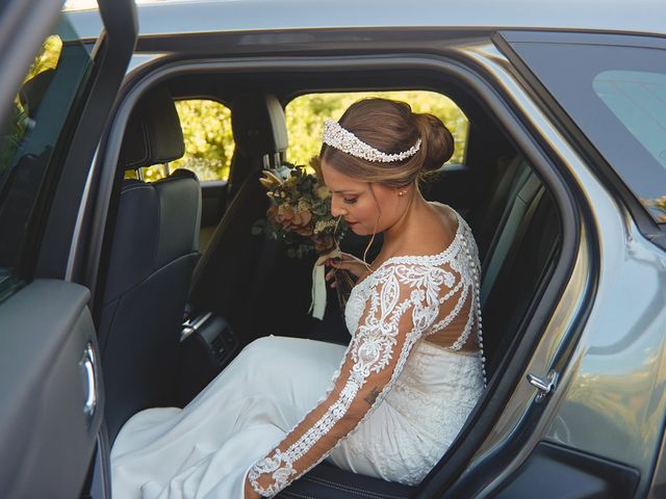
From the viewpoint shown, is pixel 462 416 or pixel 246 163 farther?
pixel 246 163

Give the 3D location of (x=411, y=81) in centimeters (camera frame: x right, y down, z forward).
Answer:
(31, -67, 309)

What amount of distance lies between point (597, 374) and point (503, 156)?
2.59 m

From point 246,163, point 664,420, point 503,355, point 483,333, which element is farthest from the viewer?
point 246,163

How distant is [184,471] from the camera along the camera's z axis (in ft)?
6.52

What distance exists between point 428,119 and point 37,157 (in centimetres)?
99

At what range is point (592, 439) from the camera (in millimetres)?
1399

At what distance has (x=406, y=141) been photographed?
72.2 inches

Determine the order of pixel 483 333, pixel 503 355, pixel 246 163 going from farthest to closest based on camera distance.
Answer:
pixel 246 163, pixel 483 333, pixel 503 355

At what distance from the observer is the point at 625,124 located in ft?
4.73

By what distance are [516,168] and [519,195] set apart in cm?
53

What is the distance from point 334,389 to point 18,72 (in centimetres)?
106

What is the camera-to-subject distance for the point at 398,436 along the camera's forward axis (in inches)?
76.6

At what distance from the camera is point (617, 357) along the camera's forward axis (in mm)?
1374

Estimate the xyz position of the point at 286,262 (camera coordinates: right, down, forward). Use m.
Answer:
(-0.21, 0.06, 3.45)

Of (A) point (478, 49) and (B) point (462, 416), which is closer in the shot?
(A) point (478, 49)

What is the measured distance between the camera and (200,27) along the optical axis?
158 cm

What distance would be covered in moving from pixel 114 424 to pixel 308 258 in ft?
5.29

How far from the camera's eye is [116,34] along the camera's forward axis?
4.09 ft

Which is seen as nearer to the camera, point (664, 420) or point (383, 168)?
point (664, 420)

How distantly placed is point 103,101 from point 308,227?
1.04m

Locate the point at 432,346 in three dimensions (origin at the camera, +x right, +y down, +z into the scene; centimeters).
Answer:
(25, 24, 193)

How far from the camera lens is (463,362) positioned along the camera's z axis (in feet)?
6.48
